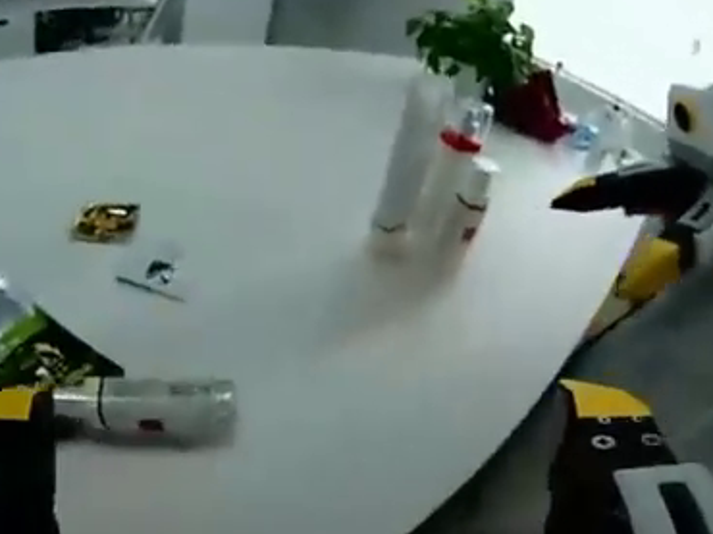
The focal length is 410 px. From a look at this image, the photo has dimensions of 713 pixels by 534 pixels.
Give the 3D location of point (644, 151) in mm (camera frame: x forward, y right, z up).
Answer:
(1841, 1676, 567)

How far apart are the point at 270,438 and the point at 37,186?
375mm

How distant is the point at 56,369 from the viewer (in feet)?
0.712

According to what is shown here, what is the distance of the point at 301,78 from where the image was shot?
3.017 ft

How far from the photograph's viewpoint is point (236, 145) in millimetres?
540

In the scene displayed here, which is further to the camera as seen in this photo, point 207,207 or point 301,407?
point 207,207

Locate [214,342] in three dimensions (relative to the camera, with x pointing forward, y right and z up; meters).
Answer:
(0.286, -0.103, -0.058)

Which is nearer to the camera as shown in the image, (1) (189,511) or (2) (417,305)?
(1) (189,511)

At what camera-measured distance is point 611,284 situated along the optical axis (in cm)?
51.2

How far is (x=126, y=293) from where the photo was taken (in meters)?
0.290

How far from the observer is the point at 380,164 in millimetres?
607

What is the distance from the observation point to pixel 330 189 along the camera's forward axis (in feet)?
1.662

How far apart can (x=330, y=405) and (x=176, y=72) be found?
801 millimetres

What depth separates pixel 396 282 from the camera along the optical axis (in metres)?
0.396

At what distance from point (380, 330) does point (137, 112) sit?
514mm

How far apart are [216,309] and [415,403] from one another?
0.557 feet

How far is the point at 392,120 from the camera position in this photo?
0.799 metres

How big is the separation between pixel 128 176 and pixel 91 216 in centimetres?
9.2

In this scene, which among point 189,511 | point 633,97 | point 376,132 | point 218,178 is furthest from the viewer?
point 633,97

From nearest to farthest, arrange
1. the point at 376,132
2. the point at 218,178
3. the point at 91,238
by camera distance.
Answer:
1. the point at 91,238
2. the point at 218,178
3. the point at 376,132

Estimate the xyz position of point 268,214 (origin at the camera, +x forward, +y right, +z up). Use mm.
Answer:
(428, -94, 55)

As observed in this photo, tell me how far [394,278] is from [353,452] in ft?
0.627
